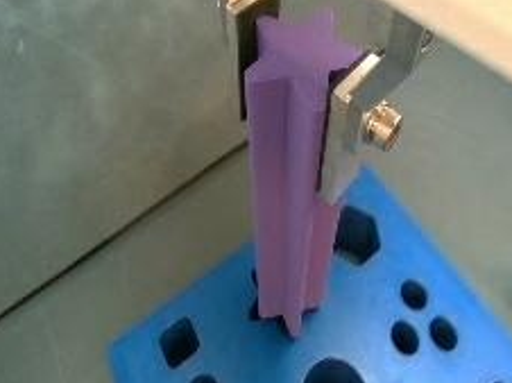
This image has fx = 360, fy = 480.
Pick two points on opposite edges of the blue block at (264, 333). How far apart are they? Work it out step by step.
Physical size ≈ 25.6 cm
Edges: (125, 333), (508, 333)
Size in pixels = 508 - 125 = 383 px
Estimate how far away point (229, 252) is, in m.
0.325
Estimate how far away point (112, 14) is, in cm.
31.5
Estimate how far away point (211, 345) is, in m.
0.234
